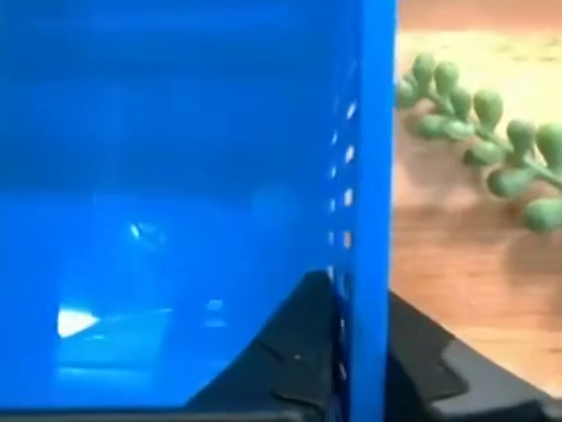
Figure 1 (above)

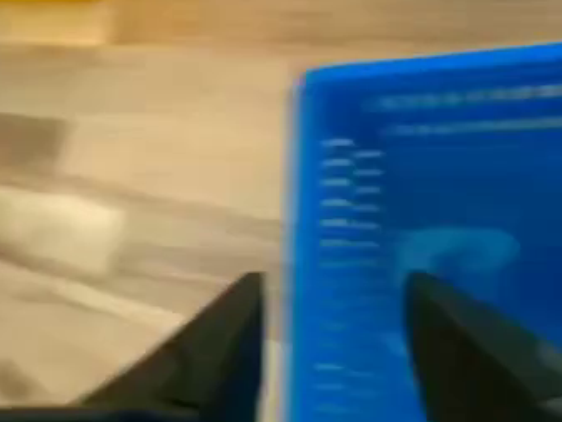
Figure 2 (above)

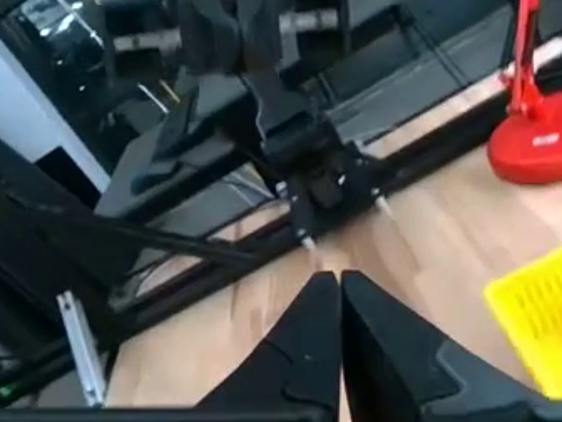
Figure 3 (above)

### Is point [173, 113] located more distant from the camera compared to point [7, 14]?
No.

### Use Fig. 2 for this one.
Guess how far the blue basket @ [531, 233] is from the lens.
Roughly 20.0cm from the viewpoint.

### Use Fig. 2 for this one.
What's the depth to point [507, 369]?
Roughly 6.5cm from the viewpoint.

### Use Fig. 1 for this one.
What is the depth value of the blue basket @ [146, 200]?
Roughly 13.6cm.

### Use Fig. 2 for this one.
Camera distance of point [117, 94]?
About 30.5cm.

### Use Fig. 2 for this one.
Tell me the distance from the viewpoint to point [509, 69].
Roughly 17.1cm.

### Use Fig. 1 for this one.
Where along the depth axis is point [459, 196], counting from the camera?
The camera is 12.8cm from point [459, 196].

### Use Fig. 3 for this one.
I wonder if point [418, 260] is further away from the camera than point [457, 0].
No.

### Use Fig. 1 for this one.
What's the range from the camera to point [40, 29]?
About 14.4cm from the camera.

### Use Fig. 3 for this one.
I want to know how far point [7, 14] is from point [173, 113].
Roughly 245.9cm in a straight line.

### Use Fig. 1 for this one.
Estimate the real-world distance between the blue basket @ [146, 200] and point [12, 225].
I get 3.7cm.

